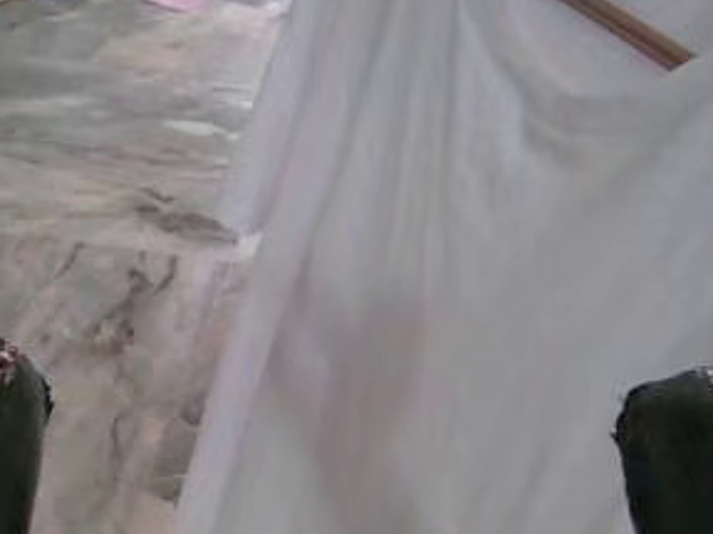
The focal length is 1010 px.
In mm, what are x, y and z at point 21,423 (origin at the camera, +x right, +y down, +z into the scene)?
(-32, 15, 91)

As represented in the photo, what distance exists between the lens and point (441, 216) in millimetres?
547

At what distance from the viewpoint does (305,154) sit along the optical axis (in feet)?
2.165

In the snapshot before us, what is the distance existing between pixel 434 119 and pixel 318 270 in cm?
15.0

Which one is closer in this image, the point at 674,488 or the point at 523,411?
the point at 674,488

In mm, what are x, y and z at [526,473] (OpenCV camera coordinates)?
(83, 103, 500)

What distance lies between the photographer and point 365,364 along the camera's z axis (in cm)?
62.0

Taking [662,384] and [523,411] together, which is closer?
[662,384]

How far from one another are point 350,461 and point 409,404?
0.083m

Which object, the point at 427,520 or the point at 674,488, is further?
the point at 427,520

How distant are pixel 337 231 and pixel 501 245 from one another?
0.507 feet

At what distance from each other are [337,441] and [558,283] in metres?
0.237

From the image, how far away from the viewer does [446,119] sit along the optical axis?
21.21 inches

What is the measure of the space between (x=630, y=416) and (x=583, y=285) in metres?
0.357

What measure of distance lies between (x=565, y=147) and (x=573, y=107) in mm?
17

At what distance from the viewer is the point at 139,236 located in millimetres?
1477

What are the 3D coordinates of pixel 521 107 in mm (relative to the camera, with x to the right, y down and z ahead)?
(76, -73, 489)

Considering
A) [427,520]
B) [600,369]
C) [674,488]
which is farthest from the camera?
[427,520]

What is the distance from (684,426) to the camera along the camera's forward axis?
9.2 centimetres

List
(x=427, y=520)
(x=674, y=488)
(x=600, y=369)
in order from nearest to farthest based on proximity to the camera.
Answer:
1. (x=674, y=488)
2. (x=600, y=369)
3. (x=427, y=520)

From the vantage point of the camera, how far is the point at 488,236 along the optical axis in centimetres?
51.3

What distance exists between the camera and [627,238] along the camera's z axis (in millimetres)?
430

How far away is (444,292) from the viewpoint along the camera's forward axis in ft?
1.798
